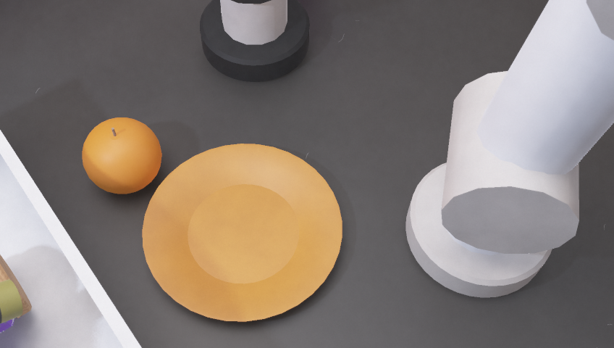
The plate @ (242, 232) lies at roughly 64 centimeters from the camera.
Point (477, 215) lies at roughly 52 centimeters from the camera.
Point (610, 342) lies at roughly 60 centimeters from the camera.
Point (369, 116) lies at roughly 73 centimeters from the camera.
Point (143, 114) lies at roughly 72 centimeters from the camera.
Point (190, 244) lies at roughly 63 centimeters from the camera.
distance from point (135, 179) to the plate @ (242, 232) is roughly 11 centimeters
